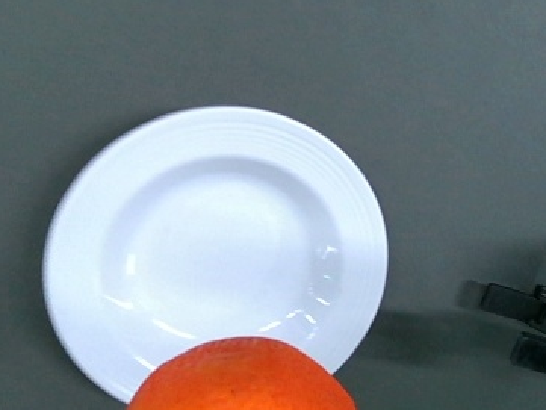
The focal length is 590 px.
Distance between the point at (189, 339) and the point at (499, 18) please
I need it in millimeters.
305 mm
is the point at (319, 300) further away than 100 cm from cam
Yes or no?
No
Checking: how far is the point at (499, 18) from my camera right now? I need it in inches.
16.0 in
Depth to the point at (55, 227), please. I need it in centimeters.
34.7 cm
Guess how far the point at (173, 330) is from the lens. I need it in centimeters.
39.9 cm
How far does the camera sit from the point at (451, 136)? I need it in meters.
0.423 m
